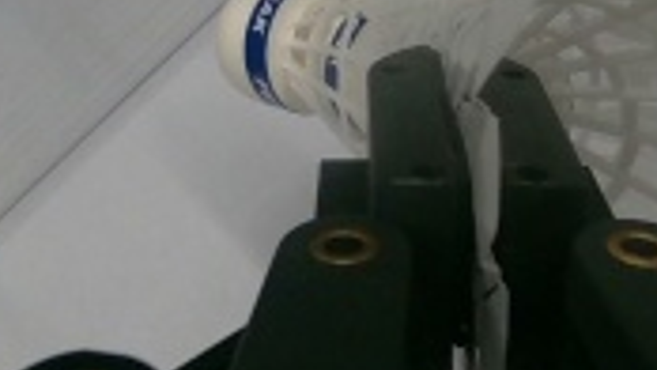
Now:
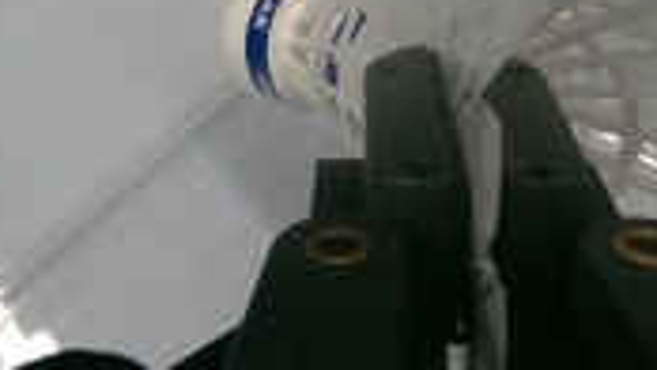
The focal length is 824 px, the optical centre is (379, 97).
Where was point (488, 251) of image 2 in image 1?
on the gripper
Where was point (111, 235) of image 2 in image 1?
out of view
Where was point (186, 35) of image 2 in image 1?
out of view
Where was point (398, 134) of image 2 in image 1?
on the gripper
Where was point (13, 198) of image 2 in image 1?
out of view
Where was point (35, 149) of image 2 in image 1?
out of view
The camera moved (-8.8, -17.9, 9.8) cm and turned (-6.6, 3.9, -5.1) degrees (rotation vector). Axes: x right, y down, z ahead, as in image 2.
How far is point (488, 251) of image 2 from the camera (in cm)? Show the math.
Match in image 1: it moves with the camera, so can't triangulate
Depth ≈ 8.4 cm
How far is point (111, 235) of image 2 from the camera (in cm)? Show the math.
Match in image 1: out of view, so can't triangulate
Depth ≈ 19.3 cm
